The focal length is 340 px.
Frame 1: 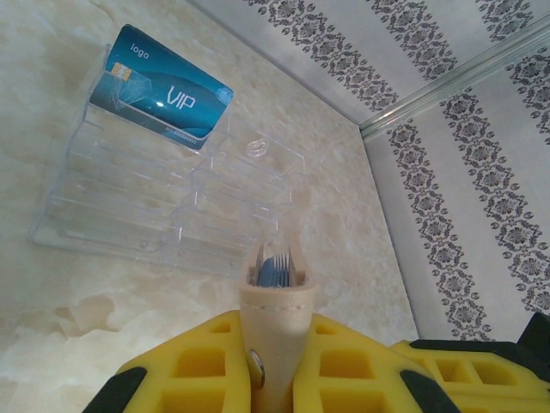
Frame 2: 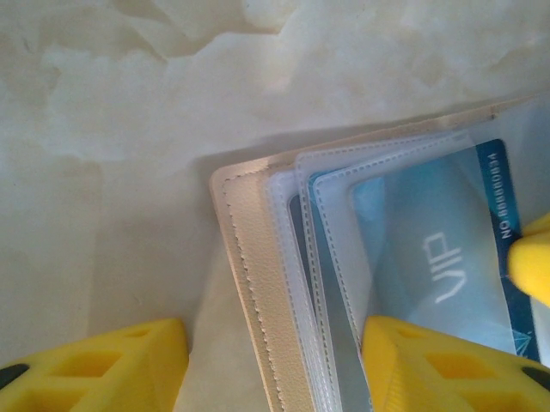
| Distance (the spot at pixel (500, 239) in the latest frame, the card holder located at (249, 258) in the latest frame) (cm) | 8 |
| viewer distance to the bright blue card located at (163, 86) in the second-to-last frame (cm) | 24 |
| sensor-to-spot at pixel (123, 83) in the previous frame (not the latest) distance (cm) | 22 |
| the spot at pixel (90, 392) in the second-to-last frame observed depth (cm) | 22 |
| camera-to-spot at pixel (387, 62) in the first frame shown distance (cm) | 69 |
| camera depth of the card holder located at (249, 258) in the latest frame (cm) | 10 |
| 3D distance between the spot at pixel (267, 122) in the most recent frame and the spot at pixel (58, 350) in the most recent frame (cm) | 8 |
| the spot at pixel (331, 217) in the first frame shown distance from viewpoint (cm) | 55 |
